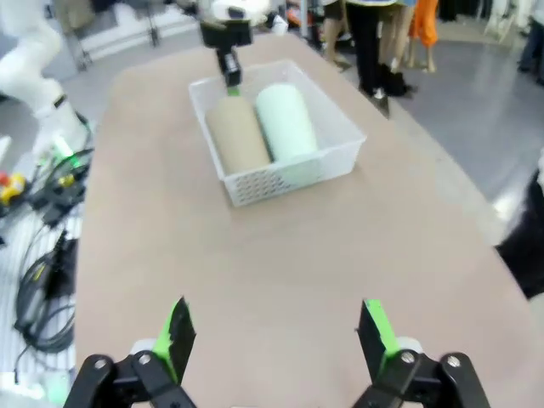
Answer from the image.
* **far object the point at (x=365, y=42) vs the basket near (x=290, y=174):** the point at (x=365, y=42)
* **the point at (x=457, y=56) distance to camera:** 106.4 inches
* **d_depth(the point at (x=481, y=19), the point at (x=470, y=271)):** 134.6 inches
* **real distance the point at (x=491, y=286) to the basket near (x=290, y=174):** 12.7 inches
